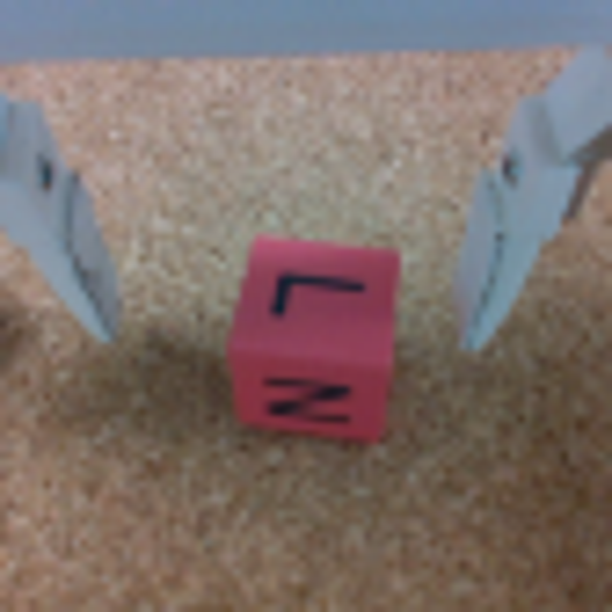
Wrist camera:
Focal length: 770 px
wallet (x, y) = no wallet visible
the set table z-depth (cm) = not in frame
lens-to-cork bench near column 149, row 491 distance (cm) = 17.5
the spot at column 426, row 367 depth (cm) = 19.8
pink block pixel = column 316, row 346
